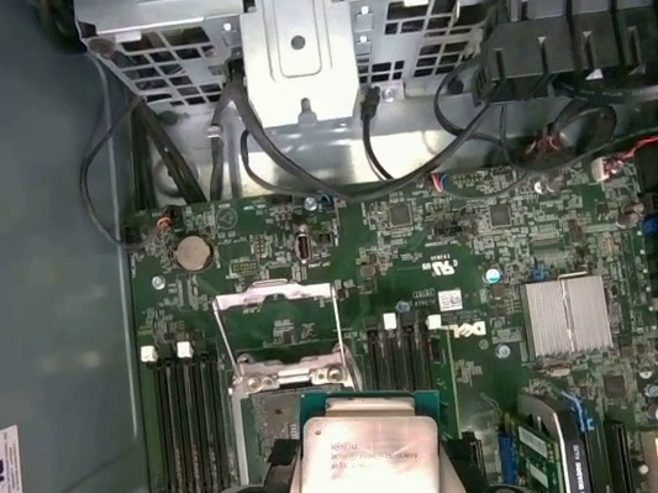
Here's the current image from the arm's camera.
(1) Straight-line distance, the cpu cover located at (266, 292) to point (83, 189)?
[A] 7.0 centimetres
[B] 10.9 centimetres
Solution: B
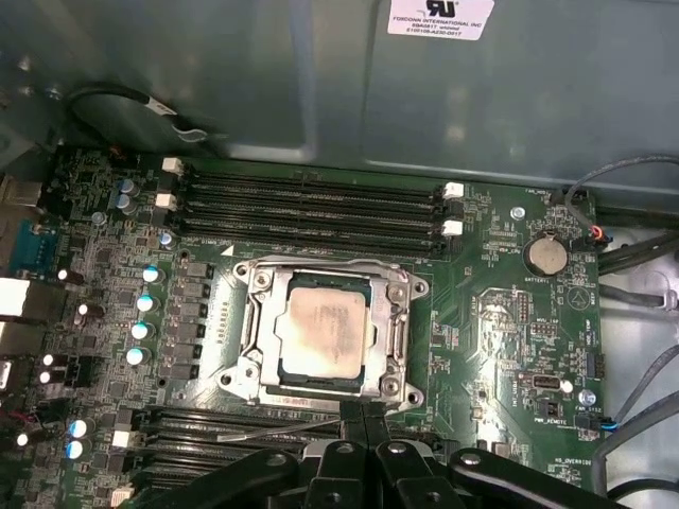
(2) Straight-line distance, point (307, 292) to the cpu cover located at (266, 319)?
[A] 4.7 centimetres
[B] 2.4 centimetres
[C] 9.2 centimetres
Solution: B
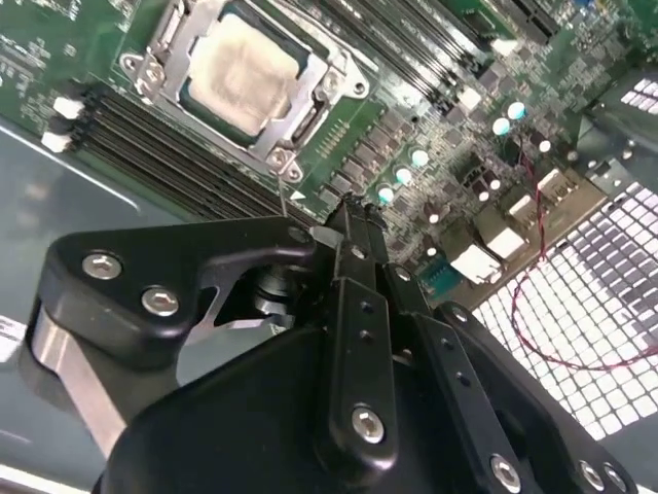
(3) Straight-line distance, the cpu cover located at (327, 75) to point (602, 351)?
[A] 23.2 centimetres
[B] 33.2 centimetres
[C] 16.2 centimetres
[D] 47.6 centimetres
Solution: C
